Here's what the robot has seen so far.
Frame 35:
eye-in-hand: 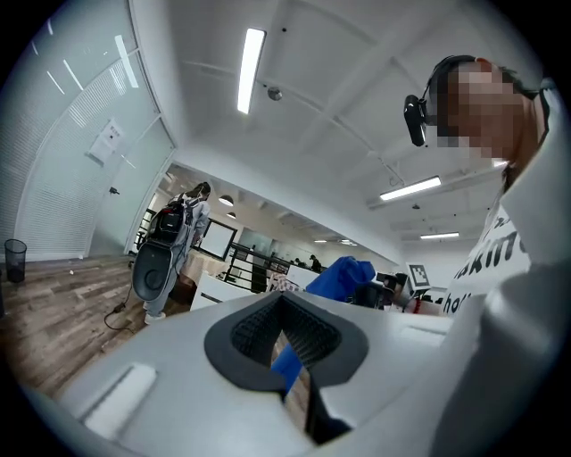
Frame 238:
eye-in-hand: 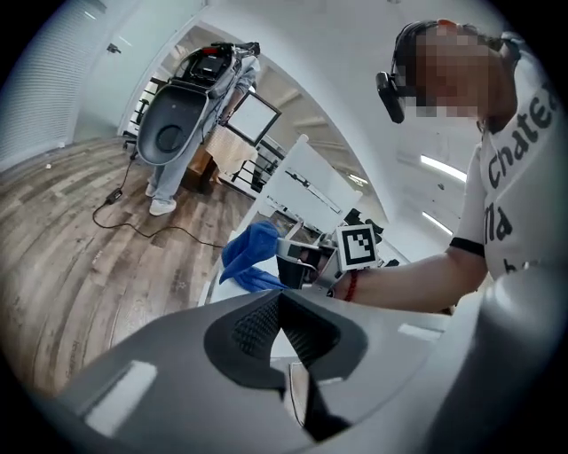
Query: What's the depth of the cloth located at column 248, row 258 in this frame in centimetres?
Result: Around 21 centimetres
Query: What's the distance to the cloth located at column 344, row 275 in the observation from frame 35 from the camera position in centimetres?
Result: Around 25 centimetres
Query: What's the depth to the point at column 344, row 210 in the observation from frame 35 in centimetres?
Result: Around 358 centimetres
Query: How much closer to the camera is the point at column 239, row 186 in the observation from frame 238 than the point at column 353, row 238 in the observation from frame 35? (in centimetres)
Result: 127 centimetres
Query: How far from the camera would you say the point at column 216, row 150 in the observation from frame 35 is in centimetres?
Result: Around 261 centimetres
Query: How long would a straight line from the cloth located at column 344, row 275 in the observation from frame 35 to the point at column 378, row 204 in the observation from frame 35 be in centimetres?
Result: Around 438 centimetres
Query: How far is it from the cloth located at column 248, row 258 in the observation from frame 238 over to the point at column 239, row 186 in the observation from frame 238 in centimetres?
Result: Around 233 centimetres
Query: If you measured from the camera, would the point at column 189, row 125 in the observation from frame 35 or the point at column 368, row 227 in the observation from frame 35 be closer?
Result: The point at column 189, row 125 in the observation from frame 35
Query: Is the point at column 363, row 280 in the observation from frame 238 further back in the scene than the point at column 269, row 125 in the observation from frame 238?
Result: No
